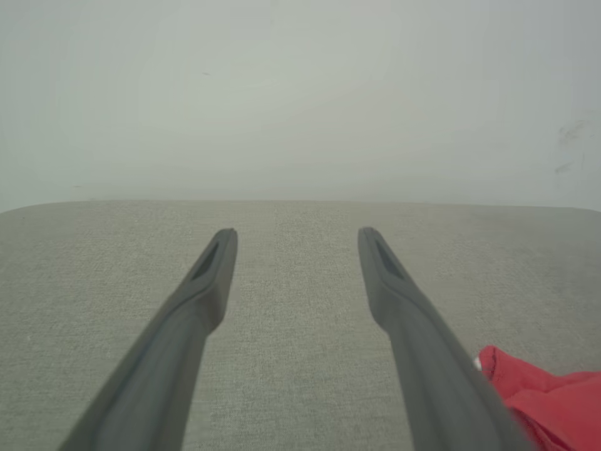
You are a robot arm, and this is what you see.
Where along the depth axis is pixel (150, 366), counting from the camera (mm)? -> That's 62 millimetres.
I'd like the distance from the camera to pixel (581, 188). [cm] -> I'd estimate 78.0 centimetres.
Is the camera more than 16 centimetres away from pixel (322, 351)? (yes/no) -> Yes.
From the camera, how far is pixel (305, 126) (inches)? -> It's about 24.2 inches away.
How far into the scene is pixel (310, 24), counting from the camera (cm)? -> I'd estimate 52.4 centimetres.
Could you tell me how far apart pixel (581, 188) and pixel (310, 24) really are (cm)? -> Close to 82.7 centimetres.
